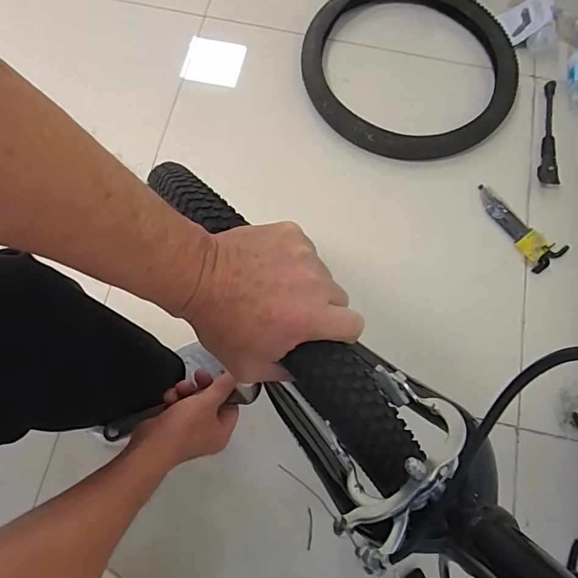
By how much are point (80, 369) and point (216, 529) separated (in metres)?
0.474

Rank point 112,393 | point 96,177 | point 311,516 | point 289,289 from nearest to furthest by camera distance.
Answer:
point 96,177 → point 289,289 → point 112,393 → point 311,516

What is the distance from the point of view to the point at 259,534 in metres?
0.722

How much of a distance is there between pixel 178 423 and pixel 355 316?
0.806 ft

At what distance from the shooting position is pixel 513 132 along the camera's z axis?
2.993 feet

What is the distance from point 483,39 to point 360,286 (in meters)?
0.631

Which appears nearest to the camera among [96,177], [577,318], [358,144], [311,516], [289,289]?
[96,177]

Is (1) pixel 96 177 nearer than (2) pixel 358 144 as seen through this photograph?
Yes

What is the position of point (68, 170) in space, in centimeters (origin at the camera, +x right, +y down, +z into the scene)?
(-10.6, -5.7, 20.2)

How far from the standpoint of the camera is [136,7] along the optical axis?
101.3 cm

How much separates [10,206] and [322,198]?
822 millimetres

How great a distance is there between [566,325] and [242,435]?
636mm

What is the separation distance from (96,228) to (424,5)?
1071 millimetres

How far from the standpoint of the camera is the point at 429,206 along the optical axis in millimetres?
902

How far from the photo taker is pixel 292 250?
291 millimetres

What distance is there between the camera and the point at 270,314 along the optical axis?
27.2 cm

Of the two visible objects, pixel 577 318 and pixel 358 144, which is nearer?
pixel 577 318

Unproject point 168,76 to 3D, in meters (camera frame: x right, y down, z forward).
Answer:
(-0.280, -0.494, 0.980)

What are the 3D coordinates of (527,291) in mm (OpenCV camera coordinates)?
(469, 5, 828)

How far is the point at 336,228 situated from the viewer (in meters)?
0.965

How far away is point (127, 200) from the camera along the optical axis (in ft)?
0.752

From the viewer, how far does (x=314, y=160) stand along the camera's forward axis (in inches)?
37.68

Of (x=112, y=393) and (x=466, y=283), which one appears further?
(x=466, y=283)
